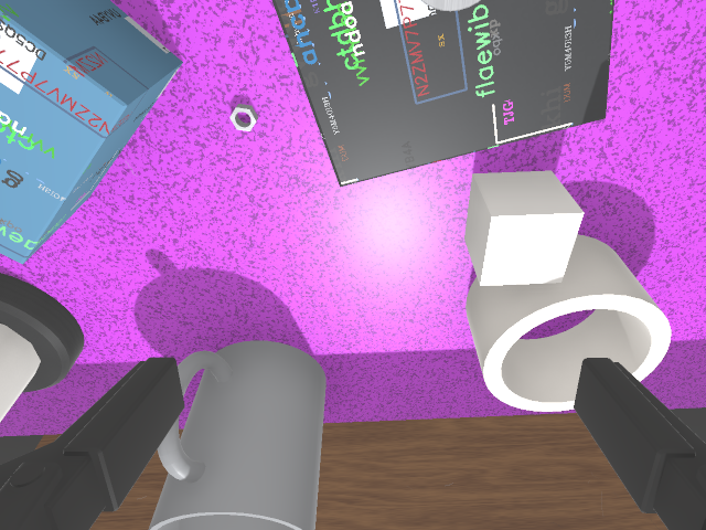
depth of the box at (23,110):
13 cm
depth reading for the nut at (238,122):
19 cm
the mug at (245,442) → the point at (242,292) length:
8 cm
